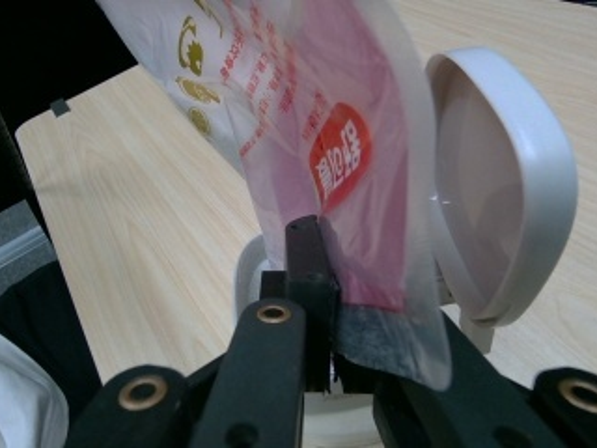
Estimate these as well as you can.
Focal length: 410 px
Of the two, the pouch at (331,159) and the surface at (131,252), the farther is the surface at (131,252).
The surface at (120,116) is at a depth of 49 cm.
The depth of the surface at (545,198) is 9 cm.
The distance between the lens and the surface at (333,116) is 8 cm.
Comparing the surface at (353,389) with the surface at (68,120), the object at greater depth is the surface at (68,120).
